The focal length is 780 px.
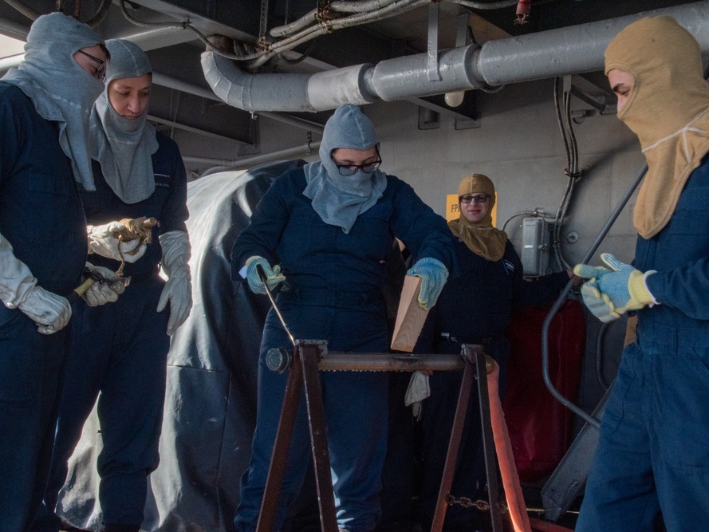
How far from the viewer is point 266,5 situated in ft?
12.6

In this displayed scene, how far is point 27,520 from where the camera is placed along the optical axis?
2.03 metres

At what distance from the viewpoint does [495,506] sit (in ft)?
6.72

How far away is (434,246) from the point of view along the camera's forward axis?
2.47 meters

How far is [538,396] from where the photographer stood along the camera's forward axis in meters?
3.91

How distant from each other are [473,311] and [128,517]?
1683 millimetres

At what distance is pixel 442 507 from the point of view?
2278mm

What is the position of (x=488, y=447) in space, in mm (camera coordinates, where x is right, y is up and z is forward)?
(352, -478, 2058)

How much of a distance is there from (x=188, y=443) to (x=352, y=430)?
3.19 ft

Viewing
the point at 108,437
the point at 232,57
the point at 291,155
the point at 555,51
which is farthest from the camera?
the point at 291,155

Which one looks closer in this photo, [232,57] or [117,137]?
[117,137]

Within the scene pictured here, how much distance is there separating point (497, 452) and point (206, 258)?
1.65 meters

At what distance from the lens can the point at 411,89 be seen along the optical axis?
3624 mm

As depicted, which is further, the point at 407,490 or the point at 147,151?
the point at 407,490

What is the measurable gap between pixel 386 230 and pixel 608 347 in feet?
6.33

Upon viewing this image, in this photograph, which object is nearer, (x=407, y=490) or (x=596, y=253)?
(x=407, y=490)

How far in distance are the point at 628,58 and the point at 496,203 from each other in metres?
2.58

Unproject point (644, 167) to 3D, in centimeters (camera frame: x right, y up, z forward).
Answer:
(106, 36, 286)

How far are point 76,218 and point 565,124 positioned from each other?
2.78 metres

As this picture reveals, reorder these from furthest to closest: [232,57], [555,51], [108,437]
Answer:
1. [232,57]
2. [555,51]
3. [108,437]

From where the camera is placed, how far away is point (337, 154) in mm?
2589

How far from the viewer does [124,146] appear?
247 centimetres

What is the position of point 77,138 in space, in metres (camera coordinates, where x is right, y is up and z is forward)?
(-0.76, 0.35, 2.14)
